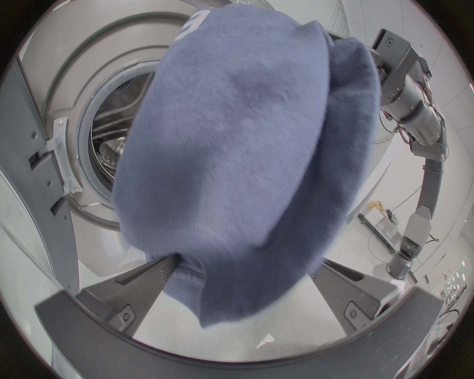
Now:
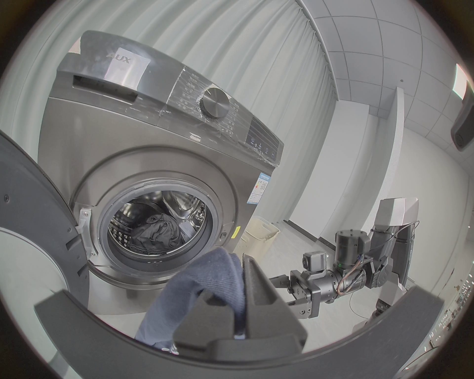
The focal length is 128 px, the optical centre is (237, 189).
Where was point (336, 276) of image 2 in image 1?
moved
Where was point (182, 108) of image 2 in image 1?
out of view
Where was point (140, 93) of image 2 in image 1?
out of view
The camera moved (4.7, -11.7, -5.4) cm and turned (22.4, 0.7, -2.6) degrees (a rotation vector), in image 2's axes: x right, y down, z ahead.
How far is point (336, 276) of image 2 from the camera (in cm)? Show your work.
Same point in image 1: it moved, so can't triangulate
Estimated depth ≈ 16.4 cm
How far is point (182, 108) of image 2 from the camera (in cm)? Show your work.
Same point in image 1: out of view, so can't triangulate
Estimated depth ≈ 18.2 cm
